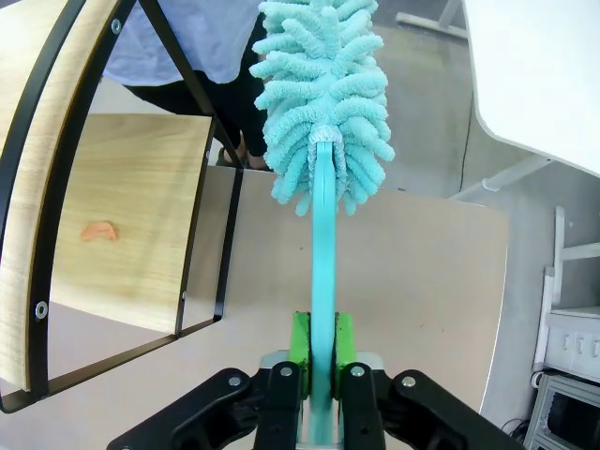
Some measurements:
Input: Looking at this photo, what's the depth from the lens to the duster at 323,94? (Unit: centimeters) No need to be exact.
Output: 14 cm.
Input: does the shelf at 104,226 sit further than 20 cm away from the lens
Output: Yes.
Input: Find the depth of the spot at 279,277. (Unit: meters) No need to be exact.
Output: 0.45 m.
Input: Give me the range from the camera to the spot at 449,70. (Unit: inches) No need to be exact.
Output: 49 in.
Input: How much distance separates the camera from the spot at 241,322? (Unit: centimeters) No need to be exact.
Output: 44 cm.
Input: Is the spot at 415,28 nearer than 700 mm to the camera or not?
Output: No.
